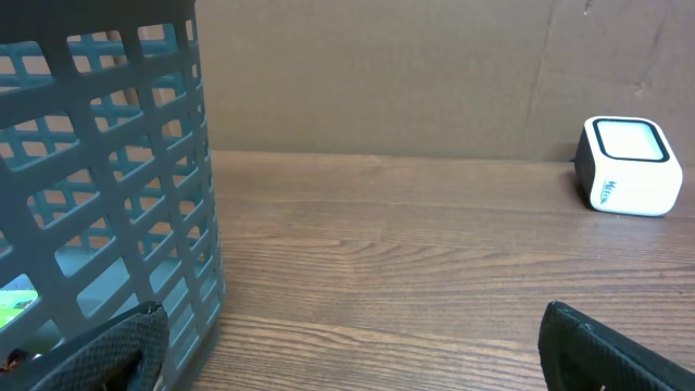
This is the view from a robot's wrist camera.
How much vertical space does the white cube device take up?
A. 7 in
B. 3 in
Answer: B. 3 in
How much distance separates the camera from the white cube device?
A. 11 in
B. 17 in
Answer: B. 17 in
